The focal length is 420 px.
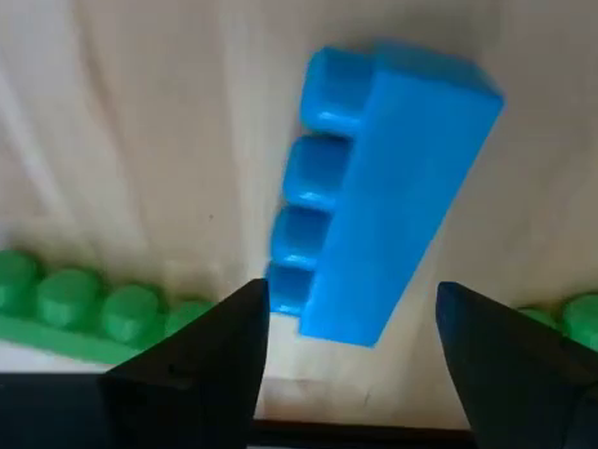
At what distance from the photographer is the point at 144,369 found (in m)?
0.06

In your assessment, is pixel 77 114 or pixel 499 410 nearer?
pixel 499 410

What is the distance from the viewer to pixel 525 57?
0.14 metres

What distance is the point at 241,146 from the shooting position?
172 millimetres

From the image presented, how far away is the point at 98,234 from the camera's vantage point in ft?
0.68

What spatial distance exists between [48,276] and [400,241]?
17.3 centimetres

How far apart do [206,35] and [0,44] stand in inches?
3.01

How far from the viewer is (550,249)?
193 millimetres

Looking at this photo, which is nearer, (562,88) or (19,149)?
(562,88)

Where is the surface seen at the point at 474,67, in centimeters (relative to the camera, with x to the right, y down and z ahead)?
(6.0, -5.3, 14.0)

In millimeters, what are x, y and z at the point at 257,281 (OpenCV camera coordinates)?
(-11, 15, 106)

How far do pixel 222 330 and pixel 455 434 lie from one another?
301mm

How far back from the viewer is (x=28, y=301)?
0.21 m

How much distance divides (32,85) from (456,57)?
158 mm

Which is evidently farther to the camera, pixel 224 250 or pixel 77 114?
pixel 224 250

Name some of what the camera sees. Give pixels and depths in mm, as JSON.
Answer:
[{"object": "long blue brick", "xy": [385, 186], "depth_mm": 144}]

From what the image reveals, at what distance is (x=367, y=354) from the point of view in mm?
255

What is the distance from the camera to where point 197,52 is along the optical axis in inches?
5.89
